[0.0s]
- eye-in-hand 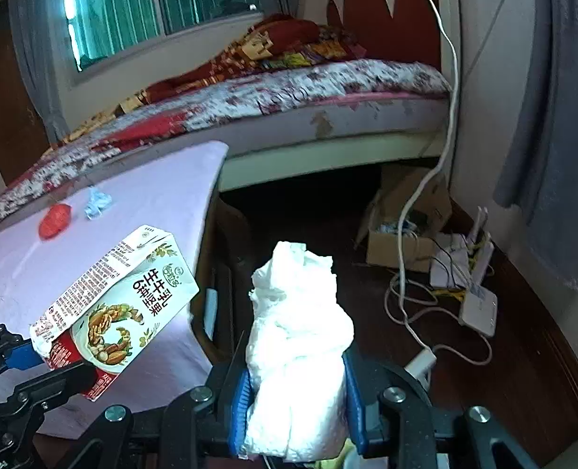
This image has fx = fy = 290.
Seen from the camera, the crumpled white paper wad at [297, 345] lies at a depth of 8.9 centimeters.
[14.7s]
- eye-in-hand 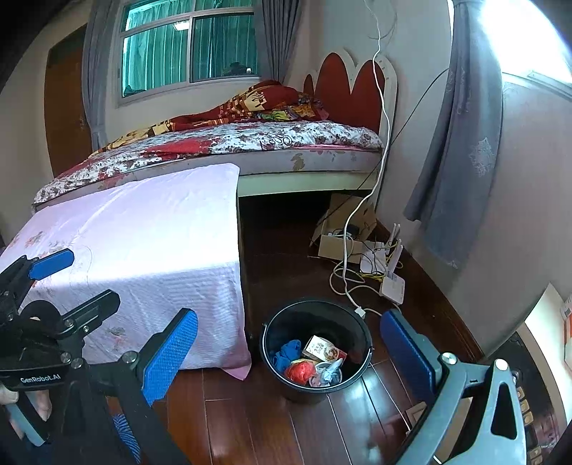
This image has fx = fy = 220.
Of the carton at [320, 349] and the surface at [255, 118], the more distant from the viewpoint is the surface at [255, 118].
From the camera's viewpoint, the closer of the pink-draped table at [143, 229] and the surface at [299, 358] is the pink-draped table at [143, 229].
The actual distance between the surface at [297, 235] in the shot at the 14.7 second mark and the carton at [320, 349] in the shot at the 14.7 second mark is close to 72.0 centimeters.
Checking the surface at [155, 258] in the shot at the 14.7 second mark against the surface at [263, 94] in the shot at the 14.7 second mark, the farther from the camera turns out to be the surface at [263, 94] in the shot at the 14.7 second mark.
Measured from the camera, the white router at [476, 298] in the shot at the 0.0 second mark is 64.9 centimeters away.
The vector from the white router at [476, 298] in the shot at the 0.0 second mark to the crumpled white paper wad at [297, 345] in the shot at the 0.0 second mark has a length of 76.2 centimeters.
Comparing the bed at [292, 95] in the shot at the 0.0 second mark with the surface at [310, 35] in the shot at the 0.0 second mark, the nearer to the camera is the bed at [292, 95] in the shot at the 0.0 second mark.
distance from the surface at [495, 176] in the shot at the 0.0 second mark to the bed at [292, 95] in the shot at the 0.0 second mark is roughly 63.1 centimeters
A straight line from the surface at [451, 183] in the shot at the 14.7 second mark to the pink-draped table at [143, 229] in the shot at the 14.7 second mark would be 80.6 centimeters long.
